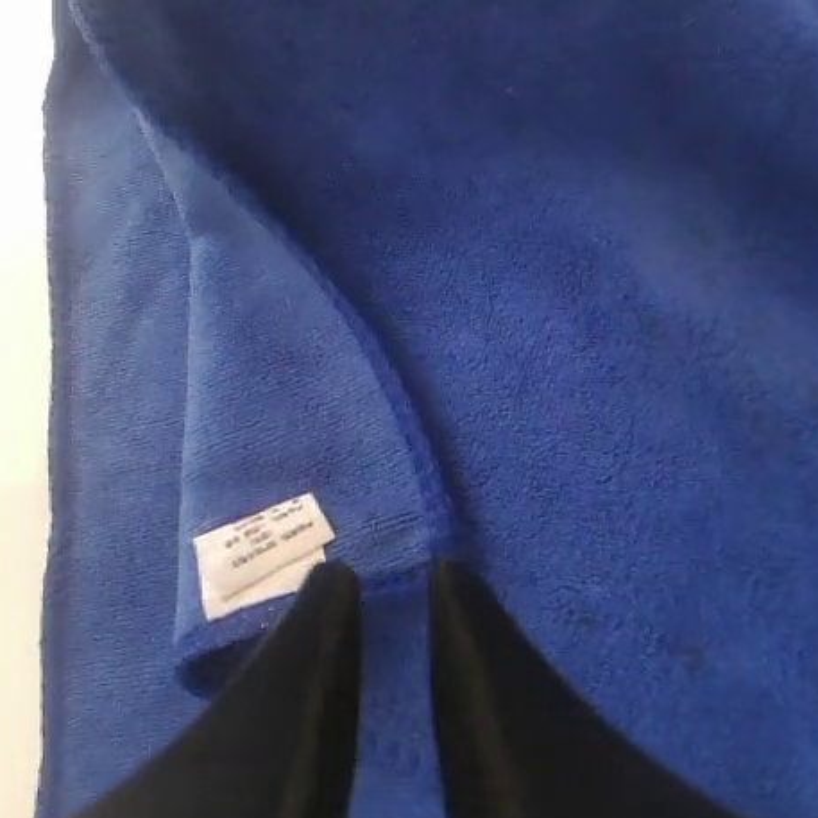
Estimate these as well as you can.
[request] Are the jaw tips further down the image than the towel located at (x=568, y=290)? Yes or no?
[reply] yes
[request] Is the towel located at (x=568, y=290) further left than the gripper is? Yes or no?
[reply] no
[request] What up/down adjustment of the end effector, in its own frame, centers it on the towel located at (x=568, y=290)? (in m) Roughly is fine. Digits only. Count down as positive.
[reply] -0.03
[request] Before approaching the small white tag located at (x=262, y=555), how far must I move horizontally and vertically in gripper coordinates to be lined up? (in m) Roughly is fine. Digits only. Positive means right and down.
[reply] (-0.03, 0.02)
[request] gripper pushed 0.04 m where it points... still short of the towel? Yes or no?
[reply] yes
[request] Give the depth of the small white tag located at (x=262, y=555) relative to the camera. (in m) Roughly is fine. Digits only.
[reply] 0.18
